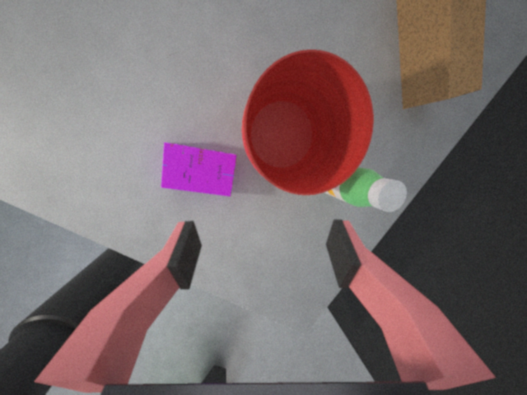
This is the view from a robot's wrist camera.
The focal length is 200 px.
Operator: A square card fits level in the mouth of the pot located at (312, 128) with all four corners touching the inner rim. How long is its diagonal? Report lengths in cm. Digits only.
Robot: 12.2
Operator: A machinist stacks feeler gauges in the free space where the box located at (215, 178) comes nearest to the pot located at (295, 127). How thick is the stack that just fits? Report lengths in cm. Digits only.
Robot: 1.5
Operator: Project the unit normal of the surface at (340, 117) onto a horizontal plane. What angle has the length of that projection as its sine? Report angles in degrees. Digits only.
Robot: 83
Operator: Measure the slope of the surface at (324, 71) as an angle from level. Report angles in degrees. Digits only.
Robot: 88
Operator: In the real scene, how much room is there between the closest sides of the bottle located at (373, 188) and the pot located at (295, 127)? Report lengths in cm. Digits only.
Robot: 0.8
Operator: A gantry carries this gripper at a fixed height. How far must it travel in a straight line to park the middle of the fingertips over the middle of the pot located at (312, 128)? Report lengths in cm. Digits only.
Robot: 9.3
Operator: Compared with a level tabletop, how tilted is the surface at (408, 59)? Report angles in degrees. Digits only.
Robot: 90
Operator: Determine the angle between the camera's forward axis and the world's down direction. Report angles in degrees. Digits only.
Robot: 18
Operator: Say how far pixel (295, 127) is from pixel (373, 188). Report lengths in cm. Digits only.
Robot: 13.9
